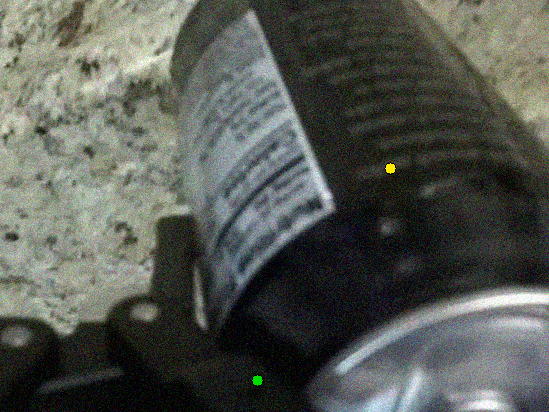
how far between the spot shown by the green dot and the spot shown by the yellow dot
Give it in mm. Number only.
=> 37
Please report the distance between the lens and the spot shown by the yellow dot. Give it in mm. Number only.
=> 116
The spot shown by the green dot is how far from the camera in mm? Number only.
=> 98
